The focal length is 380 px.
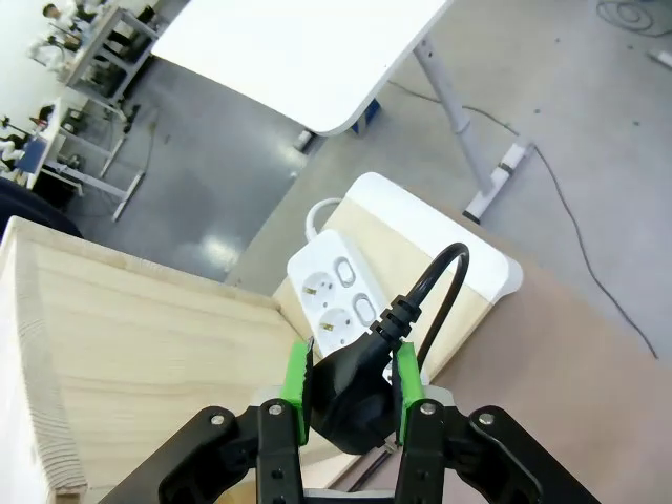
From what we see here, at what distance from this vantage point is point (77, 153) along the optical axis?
456.0cm

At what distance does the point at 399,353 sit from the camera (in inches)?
5.36

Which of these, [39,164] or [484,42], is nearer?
[484,42]

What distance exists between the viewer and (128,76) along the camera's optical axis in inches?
158.37

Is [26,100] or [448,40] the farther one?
[26,100]

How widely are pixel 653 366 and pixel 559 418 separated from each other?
10.6cm

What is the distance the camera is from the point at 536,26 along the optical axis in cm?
138.5

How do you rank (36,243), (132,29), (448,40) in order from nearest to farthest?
1. (36,243)
2. (448,40)
3. (132,29)

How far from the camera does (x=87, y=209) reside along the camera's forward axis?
3621 mm

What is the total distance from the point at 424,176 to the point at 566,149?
58.5cm

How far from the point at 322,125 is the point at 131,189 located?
3.043m

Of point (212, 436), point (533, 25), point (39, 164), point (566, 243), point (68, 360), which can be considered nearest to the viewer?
point (212, 436)

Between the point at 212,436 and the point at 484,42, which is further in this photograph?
the point at 484,42

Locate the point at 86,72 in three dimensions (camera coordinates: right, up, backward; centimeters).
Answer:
(-353.1, 264.8, -407.4)

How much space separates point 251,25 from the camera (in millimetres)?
831

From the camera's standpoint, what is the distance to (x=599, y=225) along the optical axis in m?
1.070

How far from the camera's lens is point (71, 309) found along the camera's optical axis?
0.183 m

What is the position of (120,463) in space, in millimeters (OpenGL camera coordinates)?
(-90, -85, -125)

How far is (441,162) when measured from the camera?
1.478m

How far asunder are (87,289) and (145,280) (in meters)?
0.065

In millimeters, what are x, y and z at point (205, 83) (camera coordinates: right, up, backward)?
(-1161, 1563, -2974)

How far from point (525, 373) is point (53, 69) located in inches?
216.83

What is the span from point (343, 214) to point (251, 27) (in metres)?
0.717
